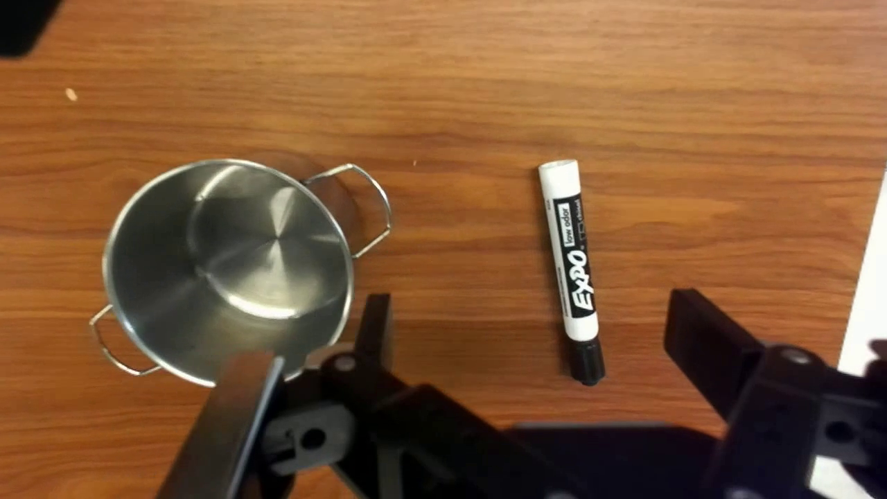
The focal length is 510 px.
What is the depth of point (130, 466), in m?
0.30
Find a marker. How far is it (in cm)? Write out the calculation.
Position in the image: (572, 270)
Edge pixels: (555, 275), (590, 271)
Size in pixels = sqrt((590 - 555)**2 + (275 - 271)**2) = 35 px
Actual size ~ 1.8 cm
Distance = focal length * actual size / size in pixels = 510 * 1.8 / 35 = 26.2 cm
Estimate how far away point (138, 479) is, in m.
0.31
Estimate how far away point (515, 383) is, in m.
0.30
